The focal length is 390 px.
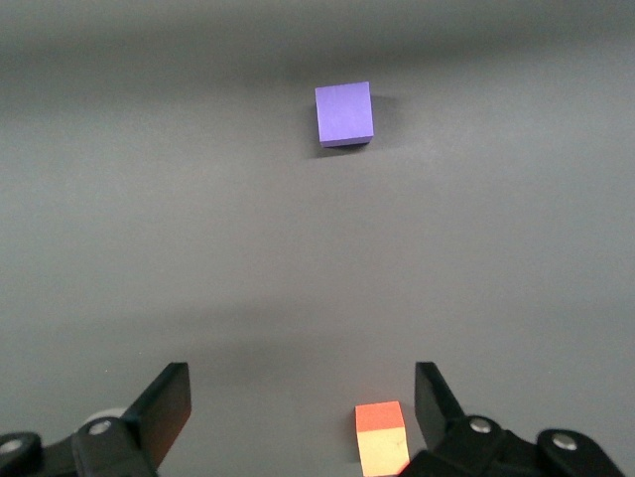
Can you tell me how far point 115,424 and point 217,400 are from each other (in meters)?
0.480

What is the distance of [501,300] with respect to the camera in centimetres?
50.4

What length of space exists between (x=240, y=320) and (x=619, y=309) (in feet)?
1.647

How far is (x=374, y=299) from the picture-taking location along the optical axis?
1.684ft

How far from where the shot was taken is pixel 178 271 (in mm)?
524

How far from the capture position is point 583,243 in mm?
489

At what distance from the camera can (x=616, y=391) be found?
510mm

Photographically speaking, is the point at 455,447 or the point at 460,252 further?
the point at 460,252

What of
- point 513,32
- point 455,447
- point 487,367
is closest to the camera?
point 455,447

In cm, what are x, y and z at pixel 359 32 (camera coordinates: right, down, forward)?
(4.9, -25.8, 47.4)

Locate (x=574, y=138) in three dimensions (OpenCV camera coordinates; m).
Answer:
(0.318, -0.126, 0.475)

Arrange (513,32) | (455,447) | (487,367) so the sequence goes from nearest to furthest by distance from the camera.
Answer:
1. (455,447)
2. (513,32)
3. (487,367)

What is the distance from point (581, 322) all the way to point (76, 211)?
0.695 m

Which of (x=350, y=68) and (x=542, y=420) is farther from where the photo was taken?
(x=542, y=420)

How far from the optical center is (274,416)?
54.2cm

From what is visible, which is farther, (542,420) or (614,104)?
(542,420)

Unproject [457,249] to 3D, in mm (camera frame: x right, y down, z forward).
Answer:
(179, 13, 499)

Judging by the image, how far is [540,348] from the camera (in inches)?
20.04

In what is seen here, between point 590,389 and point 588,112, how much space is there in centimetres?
36.2

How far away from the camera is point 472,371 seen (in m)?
0.518

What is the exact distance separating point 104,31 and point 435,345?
0.598 m

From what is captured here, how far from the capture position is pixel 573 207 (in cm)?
48.5

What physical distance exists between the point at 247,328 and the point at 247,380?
7.6cm
